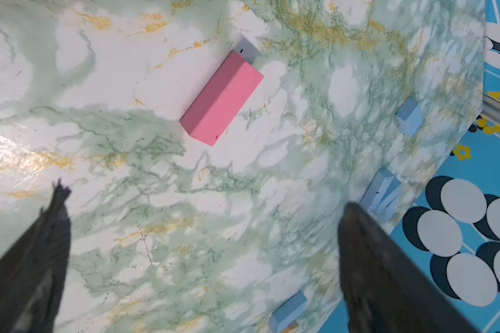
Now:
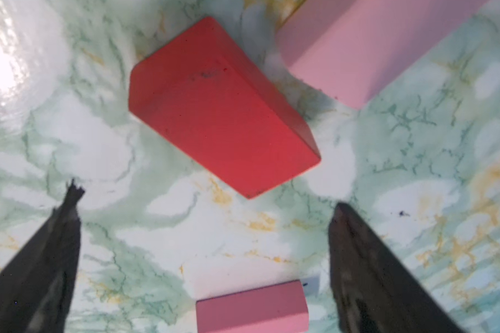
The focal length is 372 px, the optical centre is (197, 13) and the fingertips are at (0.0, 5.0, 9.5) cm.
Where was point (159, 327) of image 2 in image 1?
[177, 162]
